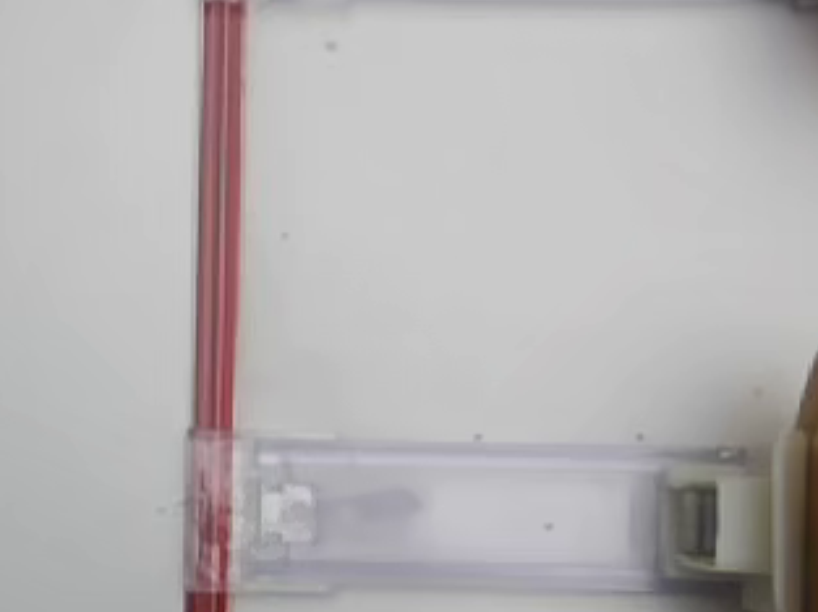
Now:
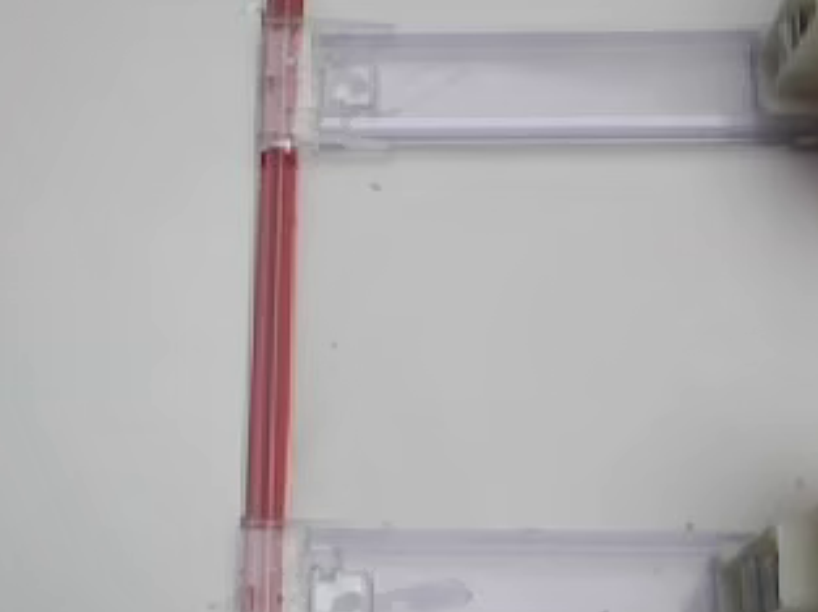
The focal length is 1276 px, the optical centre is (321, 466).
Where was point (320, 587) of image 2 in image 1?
[268, 498]
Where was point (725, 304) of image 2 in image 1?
[700, 194]
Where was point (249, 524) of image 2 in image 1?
[196, 435]
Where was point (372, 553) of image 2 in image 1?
[321, 464]
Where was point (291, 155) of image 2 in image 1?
[238, 5]
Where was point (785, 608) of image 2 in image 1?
[720, 566]
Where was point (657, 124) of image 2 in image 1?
out of view
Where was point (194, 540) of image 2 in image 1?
[142, 444]
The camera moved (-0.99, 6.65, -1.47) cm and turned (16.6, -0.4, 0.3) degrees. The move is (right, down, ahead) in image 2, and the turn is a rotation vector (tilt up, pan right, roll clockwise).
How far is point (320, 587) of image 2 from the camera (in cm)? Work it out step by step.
In image 1: (268, 498)
Lens distortion: small
With the camera's turn undone = (268, 498) rotated by (-16.6, 0.4, -0.3) degrees = (276, 882)
Shift in y = 882 - 587 = 295 px
Pixels from centre = 882 - 466 = 416 px
Depth = (focal length · move down - pixels from centre · move ahead) / shift = (1276 · 6.65 - 416 · (-1.47)) / 295 = (8485.4 - (-611.52)) / 295 = 9096.92 / 295 = 30.8 cm
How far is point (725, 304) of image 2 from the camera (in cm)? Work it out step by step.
In image 1: (700, 194)
Lens distortion: small
With the camera's turn undone = (700, 194) rotated by (-16.6, 0.4, -0.3) degrees = (702, 566)
Shift in y = 566 - 304 = 262 px
Pixels from centre = 566 - 466 = 100 px
Depth = (focal length · move down - pixels from centre · move ahead) / shift = (1276 · 6.65 - 100 · (-1.47)) / 262 = (8485.4 - (-147)) / 262 = 8632.4 / 262 = 32.9 cm
